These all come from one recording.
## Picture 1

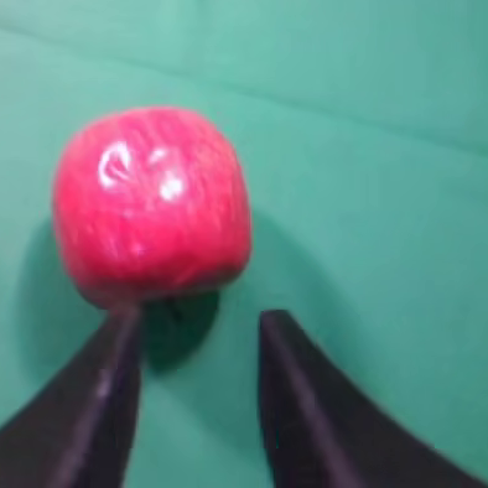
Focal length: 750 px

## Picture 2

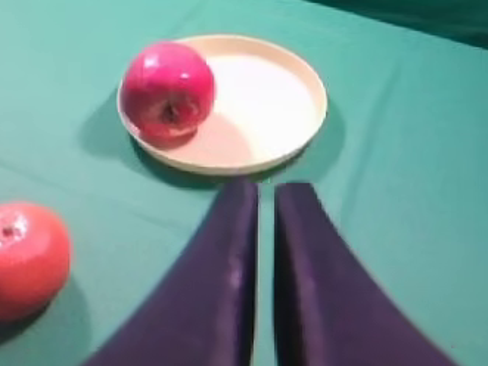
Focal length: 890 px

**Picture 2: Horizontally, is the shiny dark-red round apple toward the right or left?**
Left.

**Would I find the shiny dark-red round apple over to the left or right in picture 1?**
Left.

